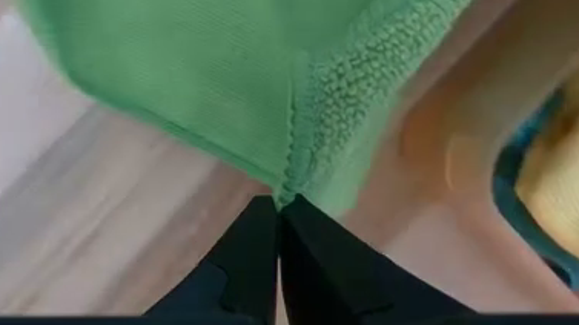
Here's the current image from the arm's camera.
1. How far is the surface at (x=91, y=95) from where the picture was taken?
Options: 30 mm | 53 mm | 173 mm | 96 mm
173 mm
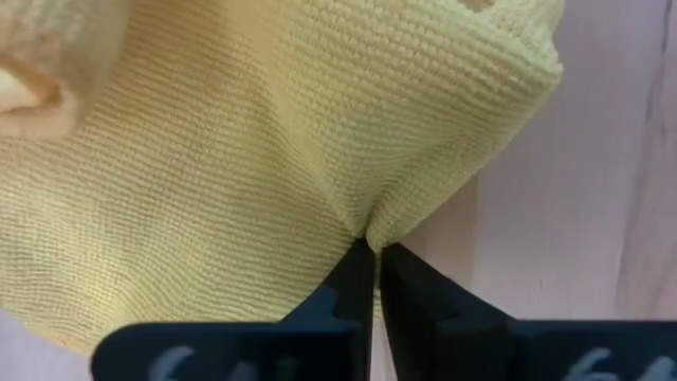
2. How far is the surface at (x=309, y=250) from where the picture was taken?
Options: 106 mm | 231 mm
106 mm
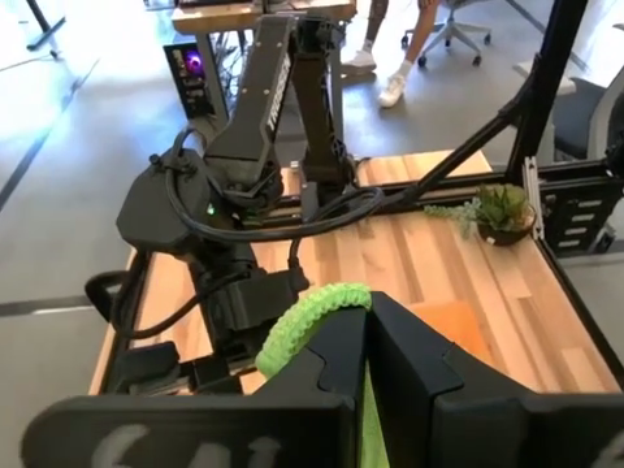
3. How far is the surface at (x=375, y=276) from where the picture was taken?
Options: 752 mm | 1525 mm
752 mm
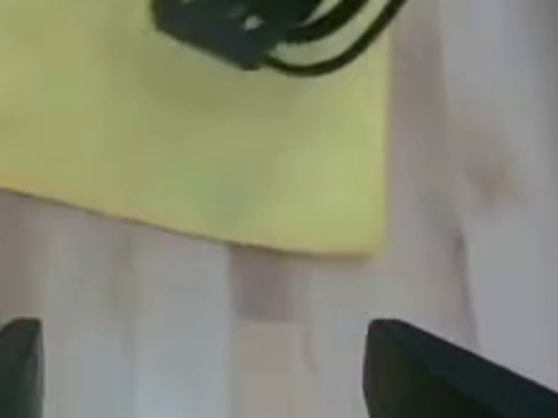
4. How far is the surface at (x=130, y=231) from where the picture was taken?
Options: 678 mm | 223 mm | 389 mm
389 mm
